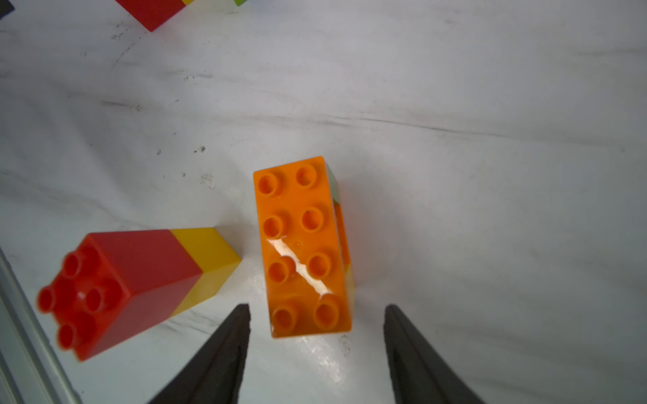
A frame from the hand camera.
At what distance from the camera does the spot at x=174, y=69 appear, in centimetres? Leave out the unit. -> 18.4
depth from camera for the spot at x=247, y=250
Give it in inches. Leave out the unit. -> 6.1
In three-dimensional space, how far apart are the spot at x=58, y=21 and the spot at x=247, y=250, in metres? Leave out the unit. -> 0.287
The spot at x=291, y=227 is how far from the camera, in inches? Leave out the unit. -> 3.4
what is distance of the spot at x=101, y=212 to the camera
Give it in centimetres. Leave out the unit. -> 18.1
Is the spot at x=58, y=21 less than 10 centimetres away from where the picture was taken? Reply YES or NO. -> NO
